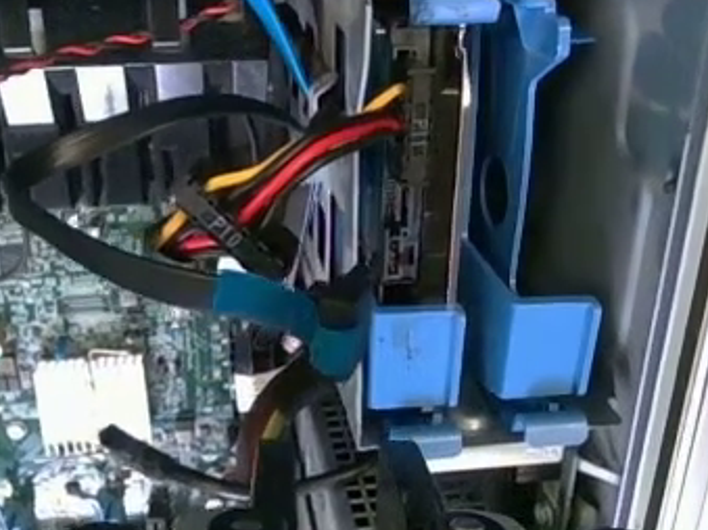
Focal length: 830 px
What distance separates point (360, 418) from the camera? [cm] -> 20.2 cm
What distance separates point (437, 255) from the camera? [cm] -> 19.1 cm
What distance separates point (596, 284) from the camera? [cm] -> 22.6 cm
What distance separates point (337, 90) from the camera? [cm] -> 19.7 cm
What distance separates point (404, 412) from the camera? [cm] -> 20.8 cm
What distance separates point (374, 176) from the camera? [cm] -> 19.1 cm
